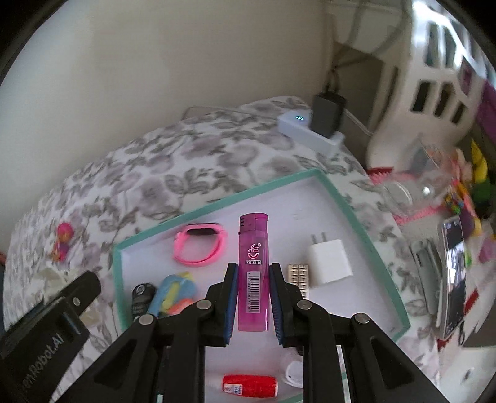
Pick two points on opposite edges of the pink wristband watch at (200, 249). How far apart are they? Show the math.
Real span ≈ 5.0 cm
Edge pixels: (200, 223), (200, 266)
Span in pixels = 266 − 223 = 43 px
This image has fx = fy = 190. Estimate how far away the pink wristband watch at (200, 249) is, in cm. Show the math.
Depth = focal length × real span ÷ span in pixels = 190 × 5.0 ÷ 43 = 22.1 cm
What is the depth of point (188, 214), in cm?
21.9
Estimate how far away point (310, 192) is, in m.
0.25
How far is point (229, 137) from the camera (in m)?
0.33
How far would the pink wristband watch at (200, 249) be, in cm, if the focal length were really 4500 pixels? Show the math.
Depth = focal length × real span ÷ span in pixels = 4500 × 5.0 ÷ 43 = 523.3 cm
